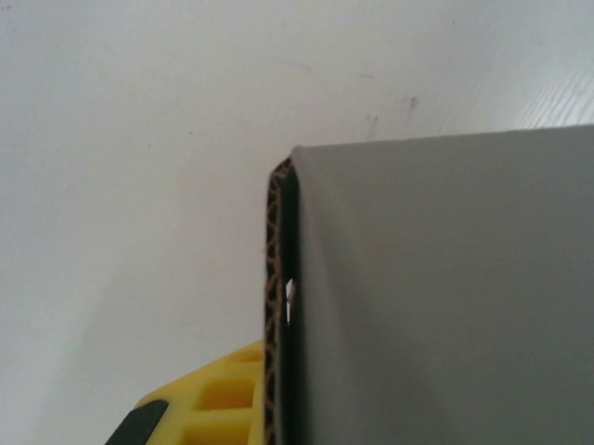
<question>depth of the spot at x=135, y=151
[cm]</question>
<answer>Depth: 20.3 cm.</answer>
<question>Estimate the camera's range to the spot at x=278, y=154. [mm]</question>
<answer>The spot at x=278, y=154 sits about 199 mm away.</answer>
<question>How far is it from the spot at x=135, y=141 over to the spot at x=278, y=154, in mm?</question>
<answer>They're about 81 mm apart.</answer>
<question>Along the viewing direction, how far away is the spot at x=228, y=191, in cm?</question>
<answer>About 20.5 cm.</answer>
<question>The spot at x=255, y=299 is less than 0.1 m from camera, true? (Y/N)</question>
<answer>N</answer>
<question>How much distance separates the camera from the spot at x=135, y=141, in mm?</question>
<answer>202 mm or so.</answer>
